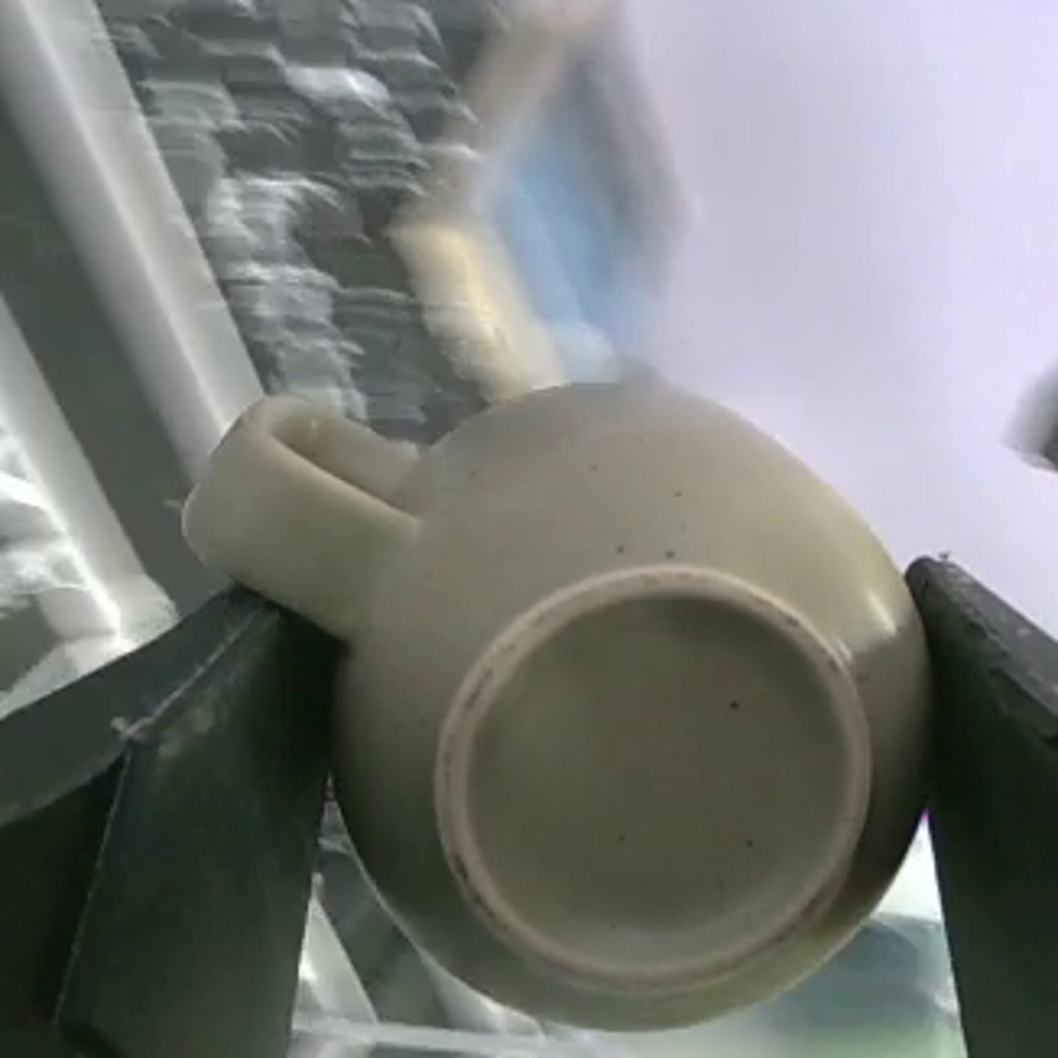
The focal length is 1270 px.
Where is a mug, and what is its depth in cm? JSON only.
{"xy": [631, 731], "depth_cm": 11.2}
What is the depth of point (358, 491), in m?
0.123
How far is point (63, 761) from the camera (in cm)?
8.3
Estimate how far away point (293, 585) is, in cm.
12.0
